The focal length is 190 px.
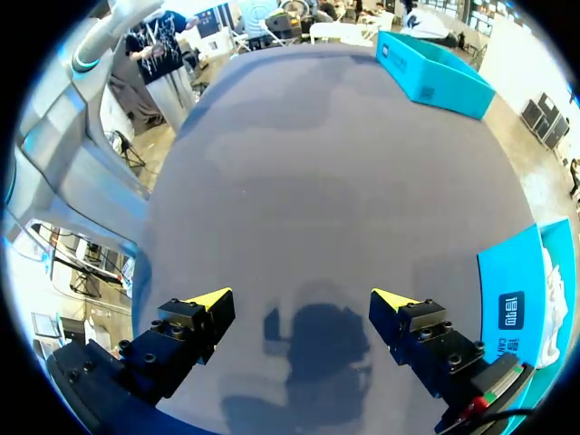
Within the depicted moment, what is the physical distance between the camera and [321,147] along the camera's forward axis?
0.323 meters

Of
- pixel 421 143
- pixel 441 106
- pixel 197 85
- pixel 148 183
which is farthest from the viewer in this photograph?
pixel 197 85

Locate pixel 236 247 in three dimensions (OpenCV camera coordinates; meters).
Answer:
(-0.096, 0.037, 0.267)

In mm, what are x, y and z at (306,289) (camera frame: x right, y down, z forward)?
(5, 86, 237)

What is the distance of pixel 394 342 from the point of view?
73 mm

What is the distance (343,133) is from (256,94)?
28.6cm

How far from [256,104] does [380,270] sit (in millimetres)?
456

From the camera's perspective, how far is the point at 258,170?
1.038 ft

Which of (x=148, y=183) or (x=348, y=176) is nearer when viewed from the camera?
(x=348, y=176)

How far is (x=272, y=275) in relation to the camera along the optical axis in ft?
0.812

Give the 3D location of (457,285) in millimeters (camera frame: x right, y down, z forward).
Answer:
(237, 97, 209)

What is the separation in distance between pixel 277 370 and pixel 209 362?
0.106m

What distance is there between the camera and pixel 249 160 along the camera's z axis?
32.8 cm

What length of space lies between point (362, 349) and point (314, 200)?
0.730 ft

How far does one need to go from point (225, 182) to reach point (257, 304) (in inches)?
8.41

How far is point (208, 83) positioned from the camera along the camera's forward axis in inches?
71.95

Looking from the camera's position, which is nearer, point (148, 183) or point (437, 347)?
point (437, 347)

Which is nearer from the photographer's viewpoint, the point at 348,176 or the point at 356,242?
the point at 356,242

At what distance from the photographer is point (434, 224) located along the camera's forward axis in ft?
0.821

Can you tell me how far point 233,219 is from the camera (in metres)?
0.285

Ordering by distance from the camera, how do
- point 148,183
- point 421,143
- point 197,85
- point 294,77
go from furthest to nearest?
point 197,85 > point 148,183 > point 294,77 > point 421,143

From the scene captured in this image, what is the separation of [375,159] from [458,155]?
0.714ft

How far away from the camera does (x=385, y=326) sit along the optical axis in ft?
0.281
